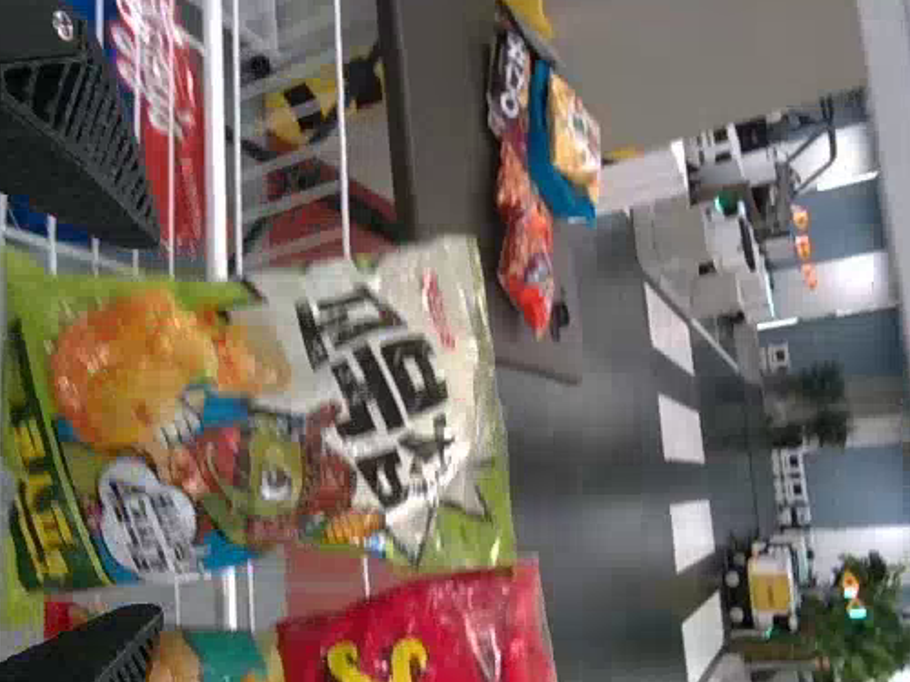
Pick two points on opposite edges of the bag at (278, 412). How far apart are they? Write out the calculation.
Actual span ≈ 20.9 cm
Edge pixels: (8, 422), (500, 405)
Apparent span = √((500 − 8)² + (422 − 405)²) = 492 px
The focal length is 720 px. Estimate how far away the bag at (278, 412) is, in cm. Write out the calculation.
Depth = focal length × actual span / apparent span = 720 × 20.9 / 492 = 30.6 cm
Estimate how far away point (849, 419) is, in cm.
877.7
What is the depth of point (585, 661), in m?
3.67
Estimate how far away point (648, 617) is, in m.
4.76
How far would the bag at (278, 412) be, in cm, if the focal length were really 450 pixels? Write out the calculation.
Depth = focal length × actual span / apparent span = 450 × 20.9 / 492 = 19.1 cm
